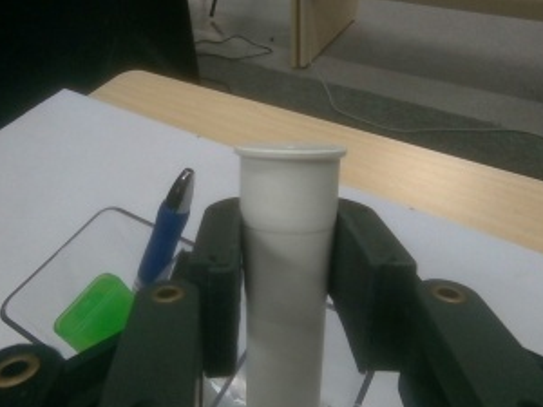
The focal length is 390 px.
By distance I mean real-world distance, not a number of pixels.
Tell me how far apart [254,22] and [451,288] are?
90.23 inches

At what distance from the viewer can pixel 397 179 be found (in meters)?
0.348

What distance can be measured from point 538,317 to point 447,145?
1265 millimetres

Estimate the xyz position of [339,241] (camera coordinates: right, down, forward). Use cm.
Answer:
(1.4, 0.8, 8.2)

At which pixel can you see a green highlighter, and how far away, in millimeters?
(93,321), 114 millimeters

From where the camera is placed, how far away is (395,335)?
7.2 centimetres

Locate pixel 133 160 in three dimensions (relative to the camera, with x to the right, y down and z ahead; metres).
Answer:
(-0.126, -0.040, 0.352)

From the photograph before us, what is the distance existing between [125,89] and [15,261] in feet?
0.877

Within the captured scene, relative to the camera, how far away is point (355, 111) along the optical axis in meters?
1.549

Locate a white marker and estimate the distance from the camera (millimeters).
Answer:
(288, 284), 78 millimeters

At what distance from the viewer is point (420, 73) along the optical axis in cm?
170.0

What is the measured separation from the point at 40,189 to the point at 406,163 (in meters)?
0.325

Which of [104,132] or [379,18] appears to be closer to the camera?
[104,132]

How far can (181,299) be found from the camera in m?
0.063

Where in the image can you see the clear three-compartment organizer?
(49,284)

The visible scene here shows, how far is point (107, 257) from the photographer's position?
178mm

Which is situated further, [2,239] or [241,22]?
[241,22]

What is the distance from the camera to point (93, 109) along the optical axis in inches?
16.23

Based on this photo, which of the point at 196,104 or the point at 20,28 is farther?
the point at 20,28

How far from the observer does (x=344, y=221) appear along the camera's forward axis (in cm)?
8.1

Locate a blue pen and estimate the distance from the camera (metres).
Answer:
(167,225), 0.146 metres
